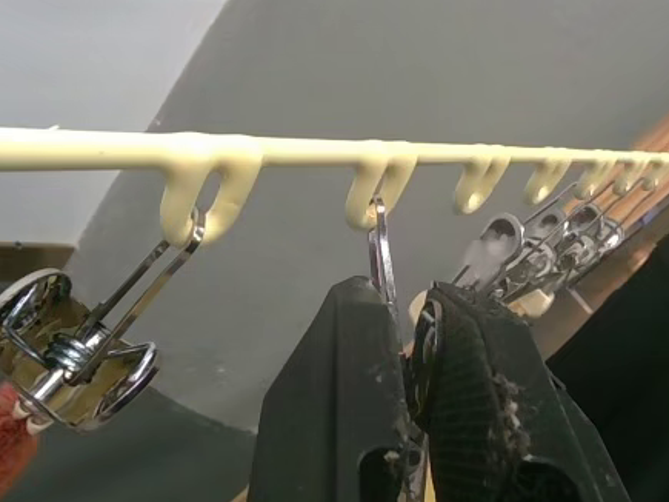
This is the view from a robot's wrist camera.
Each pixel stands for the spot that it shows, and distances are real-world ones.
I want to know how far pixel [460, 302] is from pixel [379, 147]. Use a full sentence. Taking depth into account, pixel [460, 302] and pixel [379, 147] are 2.2 in apart.
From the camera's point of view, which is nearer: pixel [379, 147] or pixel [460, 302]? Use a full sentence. Between pixel [379, 147] and pixel [460, 302], the one that comes first in depth is pixel [460, 302].
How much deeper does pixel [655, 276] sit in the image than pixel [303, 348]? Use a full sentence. How much farther pixel [655, 276] is than pixel [303, 348] from the camera: 31.1 in.
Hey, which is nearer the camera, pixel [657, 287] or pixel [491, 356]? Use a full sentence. Comparing pixel [657, 287] with pixel [491, 356], the nearer to the camera is pixel [491, 356].
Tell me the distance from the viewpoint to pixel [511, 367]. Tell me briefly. The distance from the camera to pixel [511, 367] is 2.9 in.
